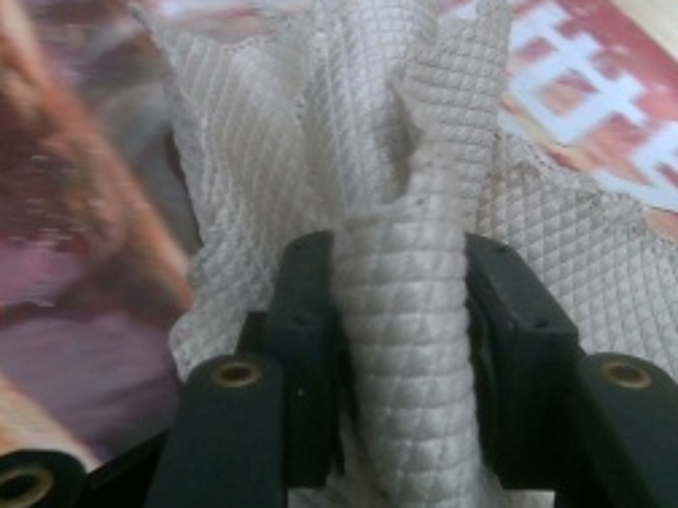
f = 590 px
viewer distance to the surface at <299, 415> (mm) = 72
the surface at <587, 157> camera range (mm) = 135
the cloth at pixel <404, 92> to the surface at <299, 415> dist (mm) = 54
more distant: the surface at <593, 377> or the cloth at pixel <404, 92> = cloth at pixel <404, 92>
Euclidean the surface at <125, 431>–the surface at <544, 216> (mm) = 82
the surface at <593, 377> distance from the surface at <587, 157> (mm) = 83
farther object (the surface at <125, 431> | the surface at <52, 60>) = surface at <52, 60>
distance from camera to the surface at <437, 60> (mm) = 101
